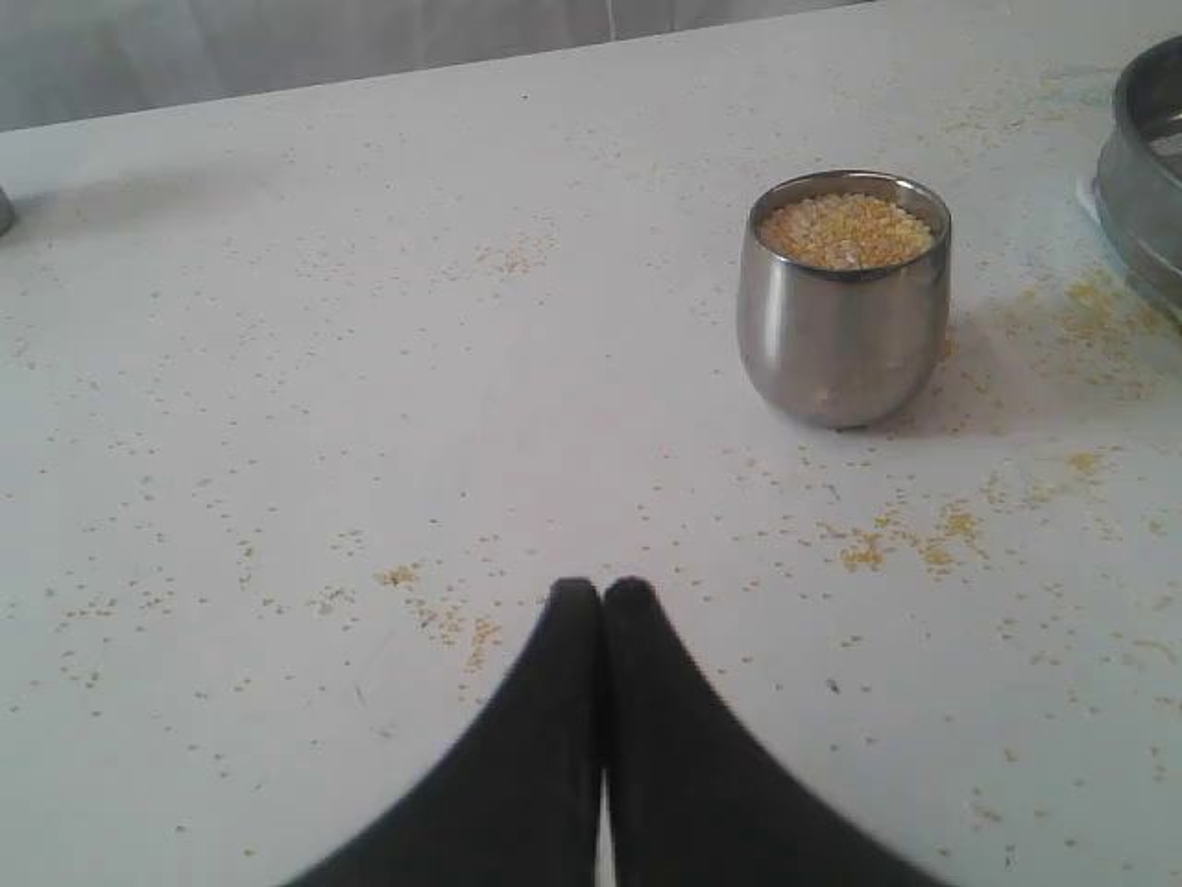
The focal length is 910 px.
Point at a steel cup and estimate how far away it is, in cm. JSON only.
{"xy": [844, 294], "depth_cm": 29.0}
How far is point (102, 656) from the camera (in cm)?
30.3
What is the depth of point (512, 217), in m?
0.495
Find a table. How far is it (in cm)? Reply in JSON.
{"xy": [279, 370], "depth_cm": 41.3}
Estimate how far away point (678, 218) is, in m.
0.471
